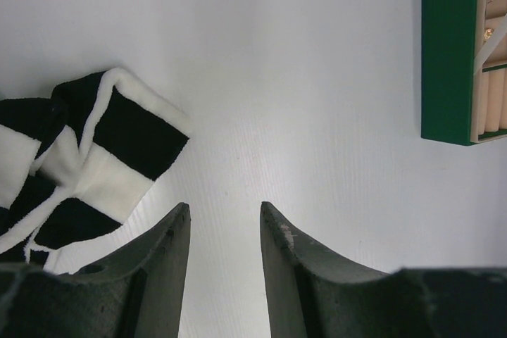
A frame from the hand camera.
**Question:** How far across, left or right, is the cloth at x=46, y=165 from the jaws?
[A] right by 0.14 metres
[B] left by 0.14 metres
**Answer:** B

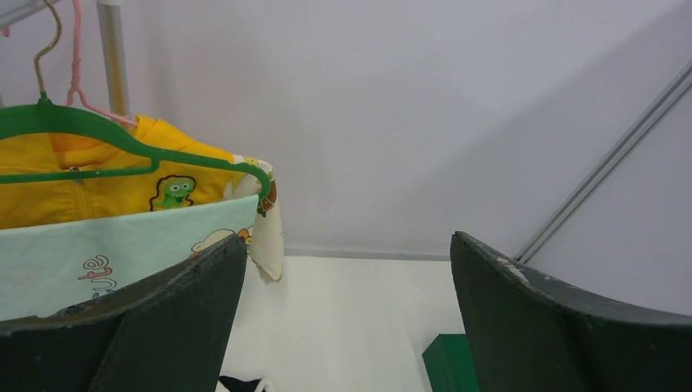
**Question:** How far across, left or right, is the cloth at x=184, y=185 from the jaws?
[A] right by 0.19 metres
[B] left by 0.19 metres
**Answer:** B

